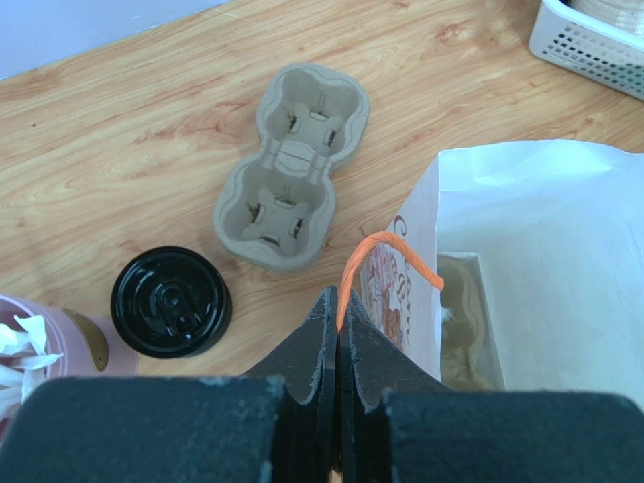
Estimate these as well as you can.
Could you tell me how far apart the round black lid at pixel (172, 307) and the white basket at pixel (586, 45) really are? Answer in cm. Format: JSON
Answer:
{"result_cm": 52.1}
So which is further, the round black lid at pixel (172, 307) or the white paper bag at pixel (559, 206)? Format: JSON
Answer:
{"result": "round black lid"}
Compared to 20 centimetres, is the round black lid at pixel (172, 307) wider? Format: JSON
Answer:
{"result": false}
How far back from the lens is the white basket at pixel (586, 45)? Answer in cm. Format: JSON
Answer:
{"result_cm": 49.1}
